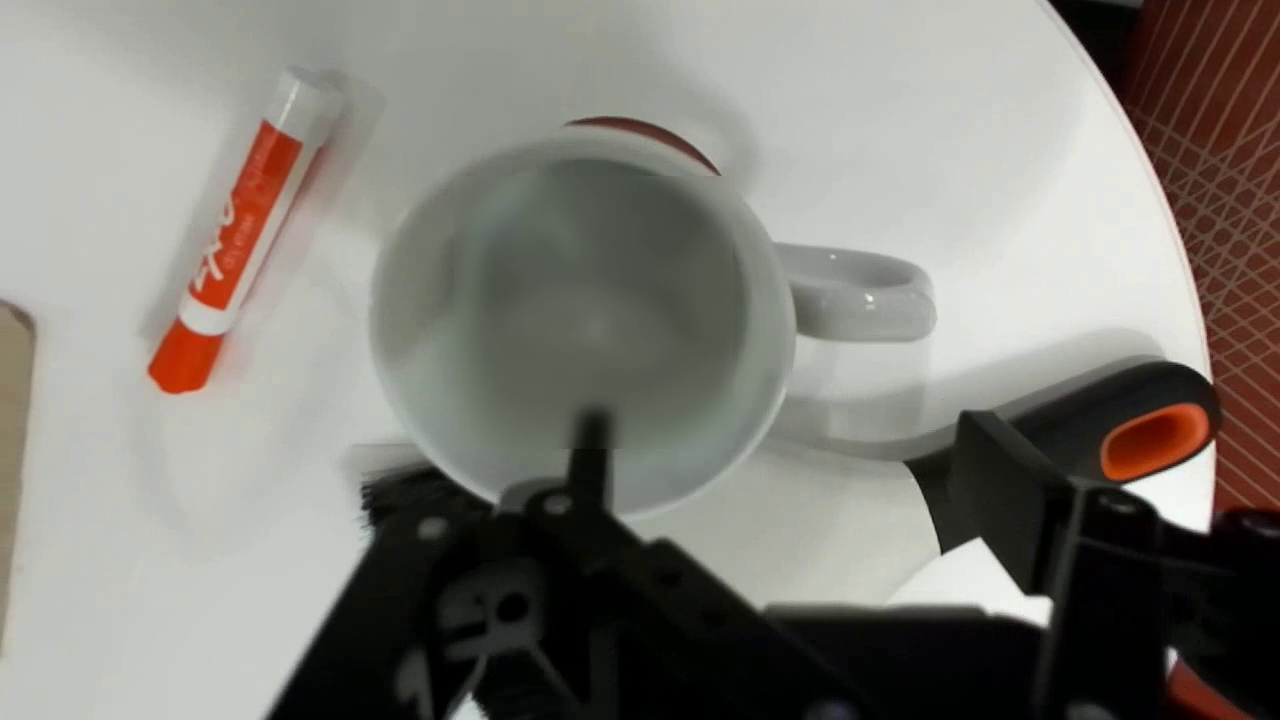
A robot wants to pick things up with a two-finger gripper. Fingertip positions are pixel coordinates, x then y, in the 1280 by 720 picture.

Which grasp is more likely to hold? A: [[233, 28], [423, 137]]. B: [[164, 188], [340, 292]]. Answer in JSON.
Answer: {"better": "B", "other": "off_balance"}

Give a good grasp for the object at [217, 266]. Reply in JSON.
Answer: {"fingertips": [[199, 214], [305, 274]]}

